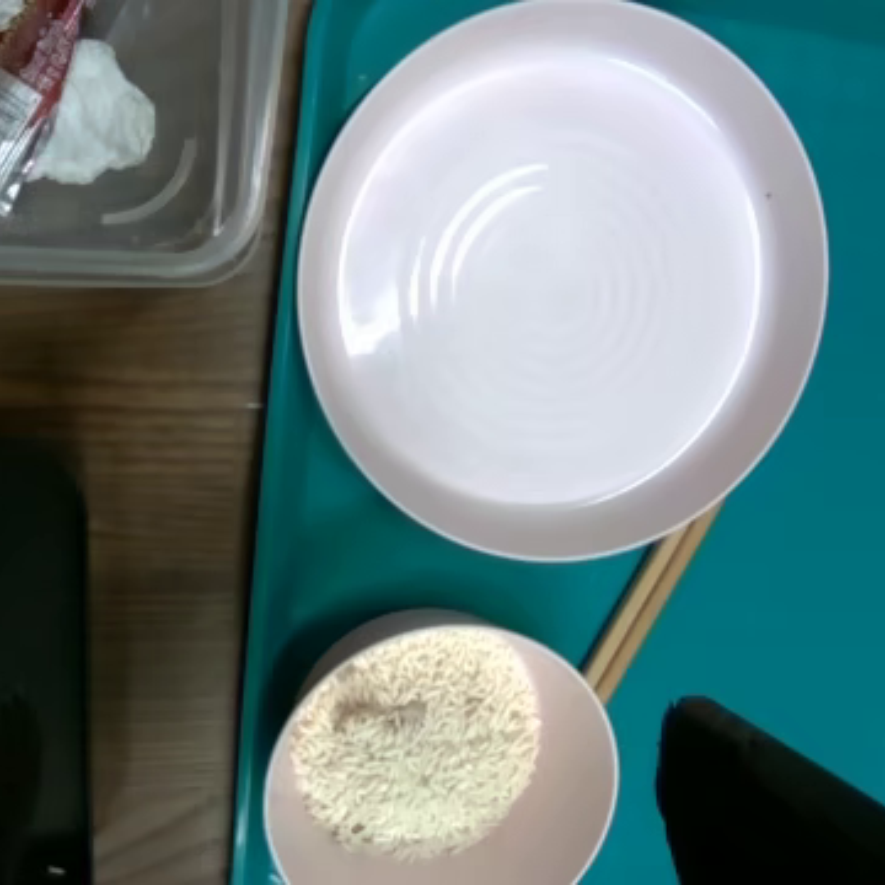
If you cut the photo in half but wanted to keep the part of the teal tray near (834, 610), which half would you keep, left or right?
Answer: right
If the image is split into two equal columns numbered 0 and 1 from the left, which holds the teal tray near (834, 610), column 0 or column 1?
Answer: column 1
